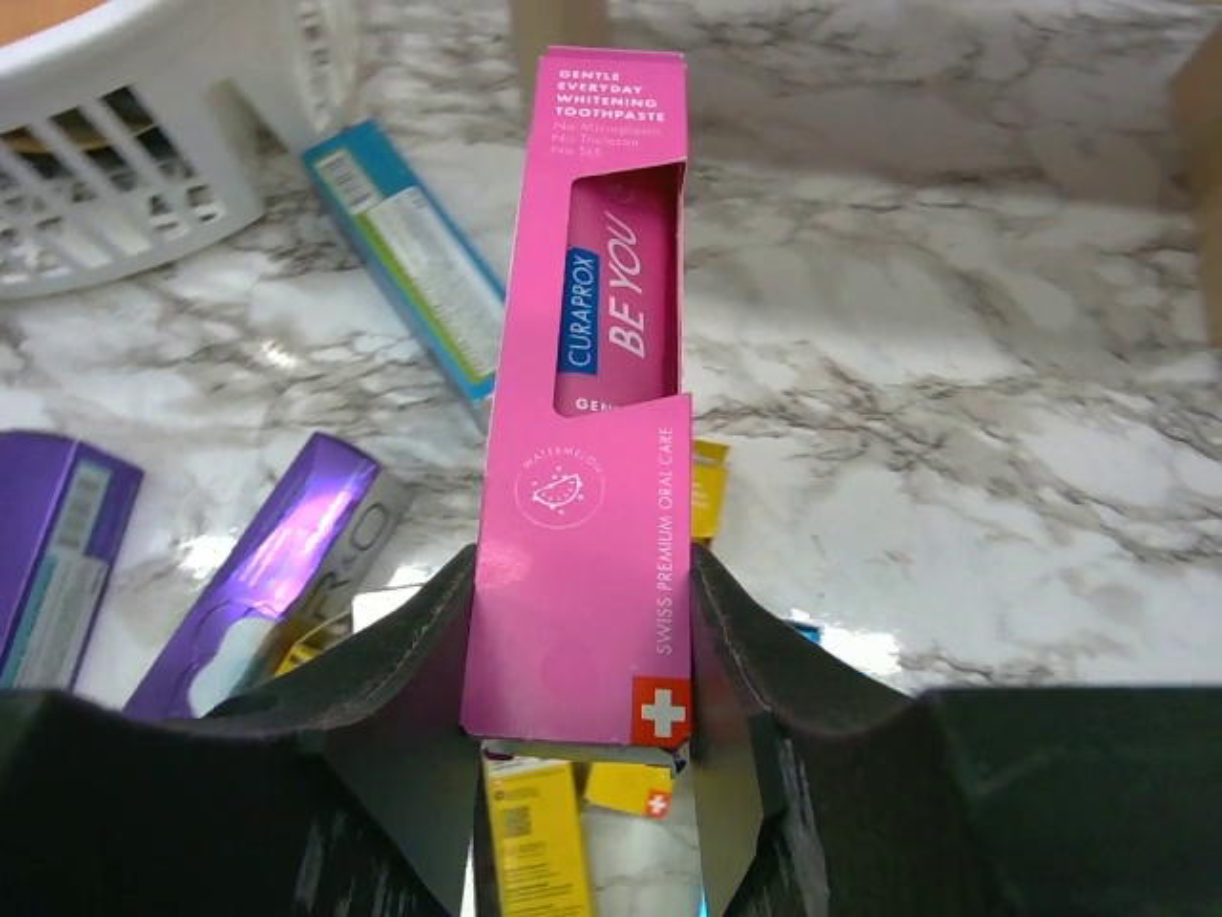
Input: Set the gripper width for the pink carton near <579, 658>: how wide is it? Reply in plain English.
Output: Around 3.6 centimetres, I'd say.
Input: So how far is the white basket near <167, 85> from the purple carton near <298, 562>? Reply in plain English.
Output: I get 21.7 centimetres.
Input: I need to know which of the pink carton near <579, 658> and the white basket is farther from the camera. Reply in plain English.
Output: The white basket lies farther out.
